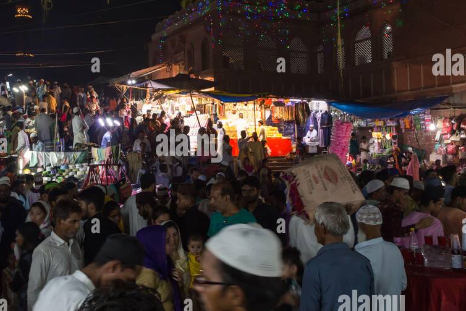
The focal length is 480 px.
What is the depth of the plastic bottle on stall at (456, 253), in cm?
477.7
